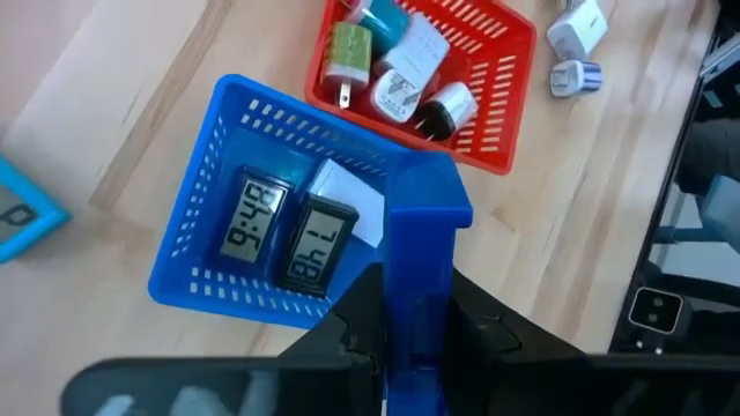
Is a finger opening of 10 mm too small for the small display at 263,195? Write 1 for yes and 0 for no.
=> 1
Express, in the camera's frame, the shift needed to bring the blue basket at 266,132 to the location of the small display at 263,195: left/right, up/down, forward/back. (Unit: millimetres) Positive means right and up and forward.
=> [-2, -39, -1]
